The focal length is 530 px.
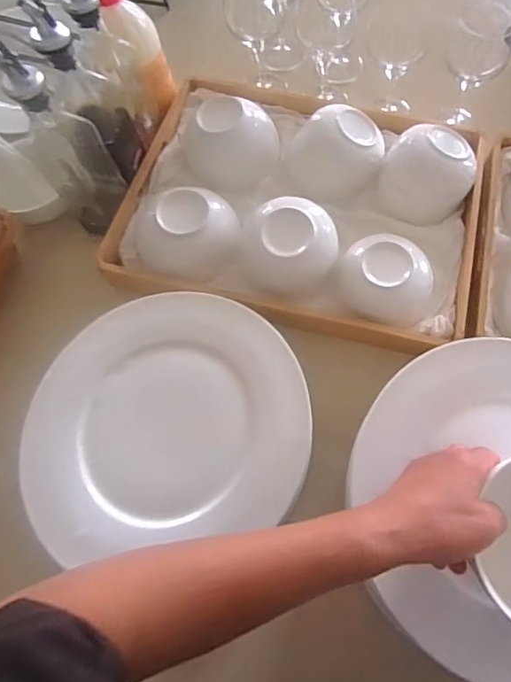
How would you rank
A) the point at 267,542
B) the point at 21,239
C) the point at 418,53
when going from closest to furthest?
the point at 267,542, the point at 418,53, the point at 21,239

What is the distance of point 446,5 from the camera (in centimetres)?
51.1

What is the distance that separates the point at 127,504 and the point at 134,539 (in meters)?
0.028

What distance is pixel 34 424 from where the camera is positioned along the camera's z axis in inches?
21.32

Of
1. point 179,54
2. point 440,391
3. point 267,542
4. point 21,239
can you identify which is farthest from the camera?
point 179,54

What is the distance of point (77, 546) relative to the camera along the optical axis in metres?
0.502

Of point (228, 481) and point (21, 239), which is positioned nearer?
point (228, 481)

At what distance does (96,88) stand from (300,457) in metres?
0.428

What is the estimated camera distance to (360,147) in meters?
0.589

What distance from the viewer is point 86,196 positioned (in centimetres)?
59.9

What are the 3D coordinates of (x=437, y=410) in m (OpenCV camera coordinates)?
(0.159, 0.059, 0.466)

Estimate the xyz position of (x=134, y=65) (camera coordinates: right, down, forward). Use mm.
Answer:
(-137, -307, 570)

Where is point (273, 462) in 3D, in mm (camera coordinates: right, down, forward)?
(18, 103, 500)

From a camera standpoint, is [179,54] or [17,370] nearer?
[17,370]

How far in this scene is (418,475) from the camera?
1.216 feet

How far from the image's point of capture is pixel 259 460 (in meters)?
0.503

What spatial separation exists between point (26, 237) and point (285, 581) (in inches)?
19.21

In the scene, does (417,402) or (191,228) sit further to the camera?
(191,228)

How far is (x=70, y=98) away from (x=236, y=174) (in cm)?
20.0

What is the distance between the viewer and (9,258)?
24.83 inches

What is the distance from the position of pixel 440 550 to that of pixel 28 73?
481 mm

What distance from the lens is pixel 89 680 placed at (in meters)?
0.286

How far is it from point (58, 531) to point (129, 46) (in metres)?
0.475
